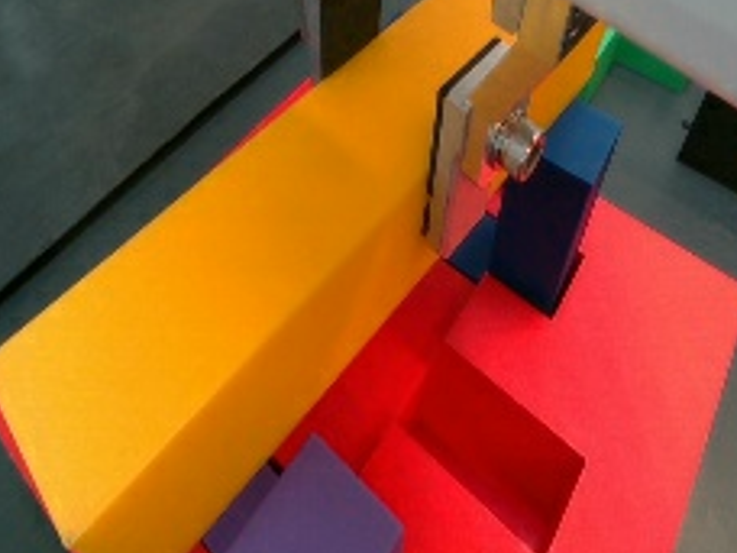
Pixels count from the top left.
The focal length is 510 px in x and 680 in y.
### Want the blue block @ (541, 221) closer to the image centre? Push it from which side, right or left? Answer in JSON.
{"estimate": "right"}

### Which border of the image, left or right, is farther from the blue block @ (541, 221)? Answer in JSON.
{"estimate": "left"}

